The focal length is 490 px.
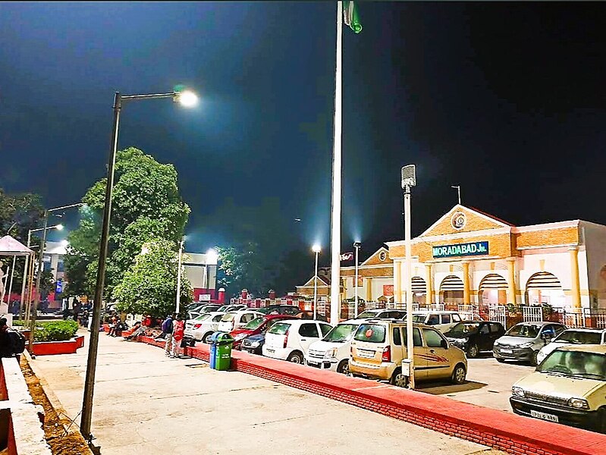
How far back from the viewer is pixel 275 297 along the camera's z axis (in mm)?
52594

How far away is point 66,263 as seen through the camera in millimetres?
37625

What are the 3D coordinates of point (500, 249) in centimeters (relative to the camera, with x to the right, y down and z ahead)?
(1159, 127, 2847)

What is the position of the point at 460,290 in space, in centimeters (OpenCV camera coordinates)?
(1177, 473, 3628)

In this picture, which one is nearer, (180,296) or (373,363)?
(373,363)

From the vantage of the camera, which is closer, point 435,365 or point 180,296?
point 435,365

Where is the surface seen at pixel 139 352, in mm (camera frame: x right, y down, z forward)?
(-6382, 4860, 18938)

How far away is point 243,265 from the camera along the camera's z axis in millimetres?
55781

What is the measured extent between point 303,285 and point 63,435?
4963 centimetres

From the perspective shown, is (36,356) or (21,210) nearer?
(36,356)

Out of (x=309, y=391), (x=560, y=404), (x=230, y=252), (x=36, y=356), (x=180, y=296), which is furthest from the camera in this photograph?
(x=230, y=252)

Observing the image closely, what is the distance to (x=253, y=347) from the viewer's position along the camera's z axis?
17.0 m

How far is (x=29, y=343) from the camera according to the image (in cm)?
1666

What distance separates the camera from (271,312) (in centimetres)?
2739

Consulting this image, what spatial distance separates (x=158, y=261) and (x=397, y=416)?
20528 millimetres

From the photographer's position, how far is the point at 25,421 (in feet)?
18.1

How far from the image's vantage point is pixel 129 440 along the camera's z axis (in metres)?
7.11

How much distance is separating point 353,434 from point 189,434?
98.5 inches

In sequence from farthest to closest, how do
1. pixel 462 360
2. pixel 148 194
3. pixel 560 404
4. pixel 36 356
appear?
pixel 148 194, pixel 36 356, pixel 462 360, pixel 560 404

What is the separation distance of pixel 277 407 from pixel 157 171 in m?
26.7

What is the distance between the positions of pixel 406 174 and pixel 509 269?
20.3 m

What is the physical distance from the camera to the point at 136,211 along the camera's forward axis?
31812 mm

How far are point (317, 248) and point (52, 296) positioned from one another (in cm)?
4726
